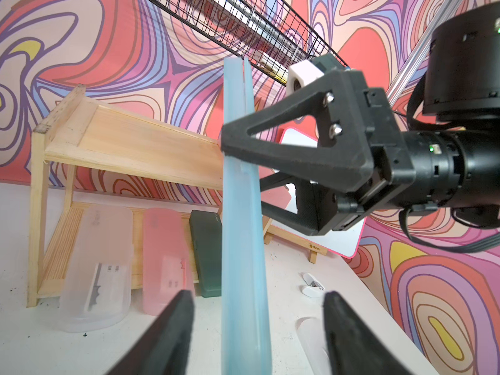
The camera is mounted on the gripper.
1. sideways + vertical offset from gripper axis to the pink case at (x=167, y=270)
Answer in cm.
In gripper coordinates, pointing the fingers straight at the pink case at (x=167, y=270) calls for a shift of 15.7 centimeters left and 19.0 centimeters down.
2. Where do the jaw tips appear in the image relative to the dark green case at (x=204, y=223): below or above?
The jaw tips appear below the dark green case at (x=204, y=223) in the image.
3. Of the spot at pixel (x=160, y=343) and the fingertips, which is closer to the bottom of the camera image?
The spot at pixel (x=160, y=343) is closer to the bottom edge than the fingertips.
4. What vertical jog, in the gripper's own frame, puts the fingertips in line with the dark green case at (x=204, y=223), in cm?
The TCP, moving up or down in the end effector's frame to center on the dark green case at (x=204, y=223), needs to go 20.0 centimeters down.
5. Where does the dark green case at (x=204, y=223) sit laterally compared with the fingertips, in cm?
About 12.8 centimeters left.
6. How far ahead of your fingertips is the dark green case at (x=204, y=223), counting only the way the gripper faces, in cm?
The dark green case at (x=204, y=223) is 32.5 centimeters ahead.
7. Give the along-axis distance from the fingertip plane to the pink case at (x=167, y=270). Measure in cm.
I'd say 19.0 centimeters.
